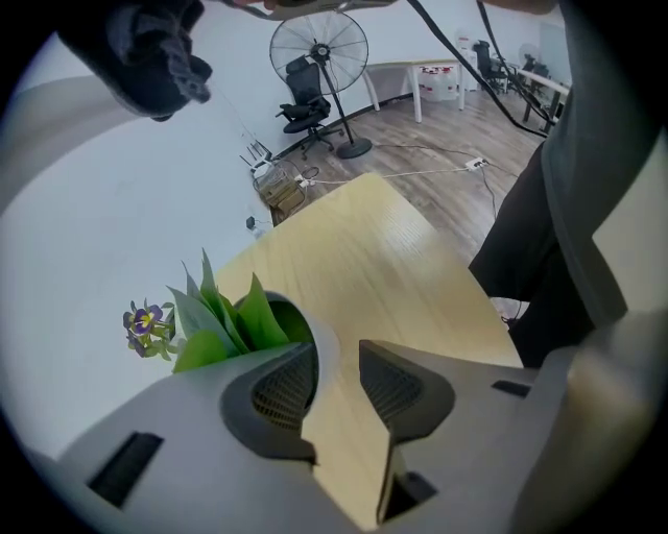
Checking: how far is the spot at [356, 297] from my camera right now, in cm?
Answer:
19.0
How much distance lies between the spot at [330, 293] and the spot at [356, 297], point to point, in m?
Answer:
0.035
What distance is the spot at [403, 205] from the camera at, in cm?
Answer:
22.0
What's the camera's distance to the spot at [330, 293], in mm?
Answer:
203
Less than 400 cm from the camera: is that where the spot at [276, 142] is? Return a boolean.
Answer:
true
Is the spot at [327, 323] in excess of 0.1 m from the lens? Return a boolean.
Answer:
true
